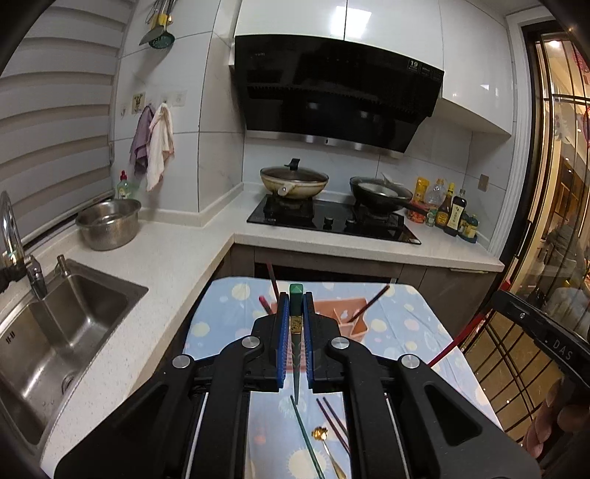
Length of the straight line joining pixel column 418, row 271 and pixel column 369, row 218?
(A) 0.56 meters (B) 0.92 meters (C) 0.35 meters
C
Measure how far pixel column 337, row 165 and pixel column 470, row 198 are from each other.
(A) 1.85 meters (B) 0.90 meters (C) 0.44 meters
B
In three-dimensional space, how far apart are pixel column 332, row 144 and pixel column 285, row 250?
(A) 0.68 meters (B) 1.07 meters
A
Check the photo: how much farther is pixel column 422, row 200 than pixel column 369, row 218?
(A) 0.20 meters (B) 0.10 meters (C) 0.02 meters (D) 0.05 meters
A
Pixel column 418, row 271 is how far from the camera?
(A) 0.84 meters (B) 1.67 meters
A
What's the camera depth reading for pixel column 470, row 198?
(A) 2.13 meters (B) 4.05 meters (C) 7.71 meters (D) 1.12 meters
D
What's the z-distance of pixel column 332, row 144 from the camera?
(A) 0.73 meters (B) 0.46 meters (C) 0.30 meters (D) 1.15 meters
D
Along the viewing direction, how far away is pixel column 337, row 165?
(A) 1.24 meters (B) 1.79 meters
A
